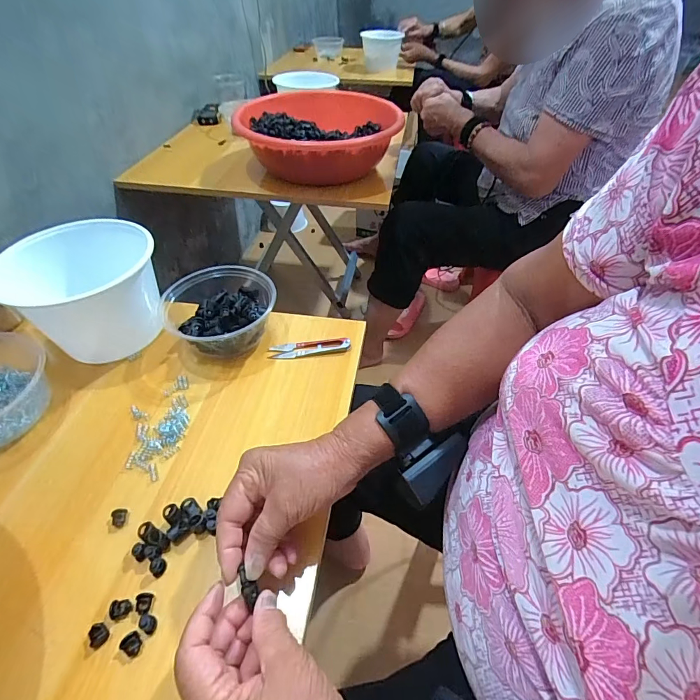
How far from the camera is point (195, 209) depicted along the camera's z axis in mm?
1094

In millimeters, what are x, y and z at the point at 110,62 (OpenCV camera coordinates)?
(-480, -578, 792)

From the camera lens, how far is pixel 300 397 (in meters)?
0.46

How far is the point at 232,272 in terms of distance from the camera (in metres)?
0.52

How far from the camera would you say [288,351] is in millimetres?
498

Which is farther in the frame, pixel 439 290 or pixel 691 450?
pixel 439 290

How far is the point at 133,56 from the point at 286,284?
648 millimetres

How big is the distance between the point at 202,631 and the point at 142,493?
162mm

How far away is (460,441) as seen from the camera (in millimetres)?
343

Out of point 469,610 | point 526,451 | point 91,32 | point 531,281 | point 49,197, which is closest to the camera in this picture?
point 526,451

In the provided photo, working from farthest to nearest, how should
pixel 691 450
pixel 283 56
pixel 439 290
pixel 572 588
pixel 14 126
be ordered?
pixel 283 56 → pixel 439 290 → pixel 14 126 → pixel 572 588 → pixel 691 450

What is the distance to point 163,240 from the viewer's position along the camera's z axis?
42.12 inches

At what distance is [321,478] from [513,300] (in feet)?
0.70

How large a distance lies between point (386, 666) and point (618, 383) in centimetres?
71.1

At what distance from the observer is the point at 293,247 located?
1.13 metres

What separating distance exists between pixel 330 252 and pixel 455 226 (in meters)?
0.72

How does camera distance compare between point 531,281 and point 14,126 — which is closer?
point 531,281

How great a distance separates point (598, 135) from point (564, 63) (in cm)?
13.7

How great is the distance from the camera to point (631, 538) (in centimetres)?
17.6

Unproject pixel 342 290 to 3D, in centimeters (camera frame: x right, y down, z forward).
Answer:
(-2.2, -18.4, 121.8)

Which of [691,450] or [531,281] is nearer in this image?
[691,450]

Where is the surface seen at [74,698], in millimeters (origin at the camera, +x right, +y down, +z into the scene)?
(-191, 241, 282)

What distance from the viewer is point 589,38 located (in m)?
0.63
